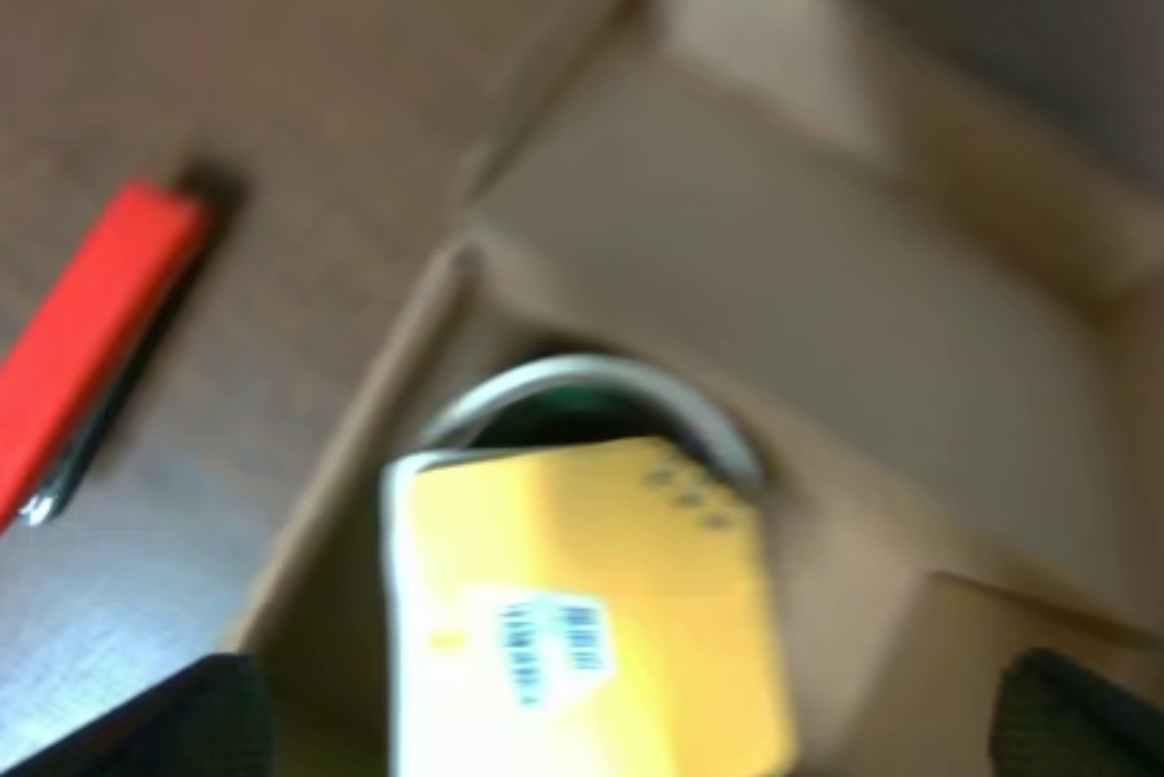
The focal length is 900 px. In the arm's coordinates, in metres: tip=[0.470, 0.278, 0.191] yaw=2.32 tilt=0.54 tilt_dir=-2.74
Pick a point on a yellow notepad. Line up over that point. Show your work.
Yellow notepad: pixel (590, 678)
Spot straight below the gripper: (536, 584)
Error right in the picture: about 0.011 m
Error up in the picture: about -0.020 m
Picture right, in the arm's axes = (cos(yaw), sin(yaw)) = (cos(2.32), sin(2.32)) = (-0.681, 0.732)
Picture up, in the arm's axes = (-sin(yaw), cos(yaw)) = (-0.732, -0.681)
Move = error right * picture right + error up * picture up = 0.011 * (-0.681, 0.732) + (-0.020) * (-0.732, -0.681) = (0.007, 0.022) m
Goal = tip + move = (0.470, 0.278) + (0.007, 0.022) = (0.477, 0.300) m
Distance to move = sqrt(0.007^2 + 0.022^2) = 0.023 m
Already lined up (within 0.02 m)? 0.023 >= 0.02, so no
